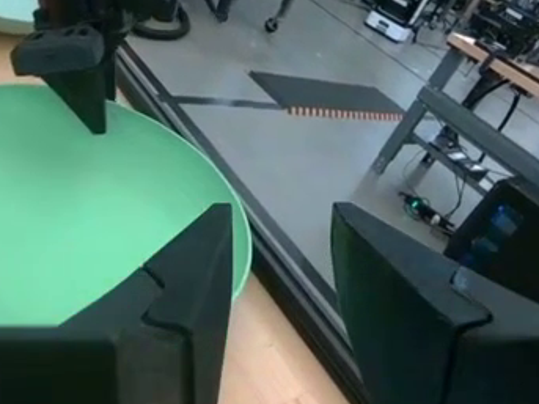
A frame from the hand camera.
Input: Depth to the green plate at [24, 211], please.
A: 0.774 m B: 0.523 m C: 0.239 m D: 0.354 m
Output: D
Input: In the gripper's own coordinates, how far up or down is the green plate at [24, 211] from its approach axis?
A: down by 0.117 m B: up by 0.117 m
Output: A
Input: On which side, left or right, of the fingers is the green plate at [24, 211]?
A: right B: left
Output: B
